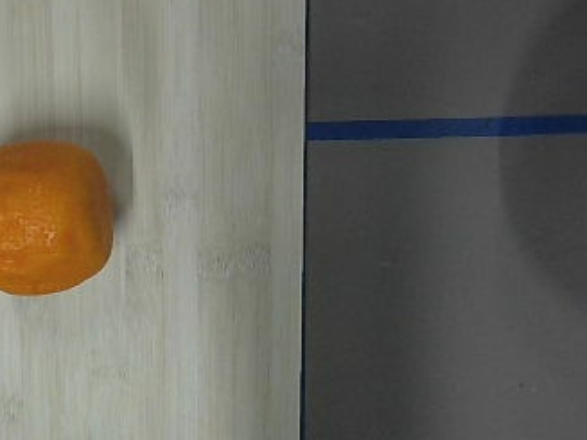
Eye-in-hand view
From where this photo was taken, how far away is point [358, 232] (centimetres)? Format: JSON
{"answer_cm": 45.1}
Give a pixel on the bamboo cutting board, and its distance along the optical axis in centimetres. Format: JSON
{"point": [187, 358], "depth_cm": 44.5}
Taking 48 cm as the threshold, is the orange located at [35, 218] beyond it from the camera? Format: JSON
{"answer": false}
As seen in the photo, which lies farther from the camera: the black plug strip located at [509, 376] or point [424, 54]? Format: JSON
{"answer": null}
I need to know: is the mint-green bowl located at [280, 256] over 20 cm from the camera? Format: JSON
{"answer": null}
